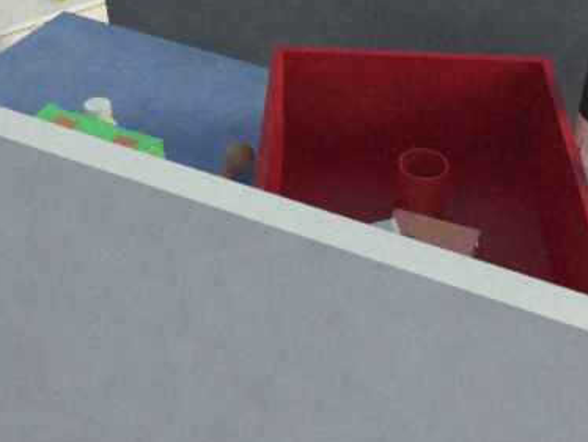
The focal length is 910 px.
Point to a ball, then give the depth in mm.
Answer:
[239, 156], 1330 mm

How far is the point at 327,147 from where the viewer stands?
1.398 meters

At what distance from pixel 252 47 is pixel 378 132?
0.454 metres

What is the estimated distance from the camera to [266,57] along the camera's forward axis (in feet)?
5.673

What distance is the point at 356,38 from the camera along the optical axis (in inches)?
63.23

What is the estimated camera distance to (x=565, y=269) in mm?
1113

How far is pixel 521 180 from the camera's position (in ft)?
4.385

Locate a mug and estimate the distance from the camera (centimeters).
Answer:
(422, 191), 122.5 centimeters

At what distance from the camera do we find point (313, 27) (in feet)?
5.367

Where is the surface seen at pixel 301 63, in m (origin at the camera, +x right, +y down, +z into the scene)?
(0.011, -0.224, 1.304)

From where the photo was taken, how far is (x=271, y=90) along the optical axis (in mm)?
1215

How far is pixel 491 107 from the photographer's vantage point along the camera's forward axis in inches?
52.43

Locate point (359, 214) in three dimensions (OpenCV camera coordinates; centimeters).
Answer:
(9.2, -0.9, 127.9)
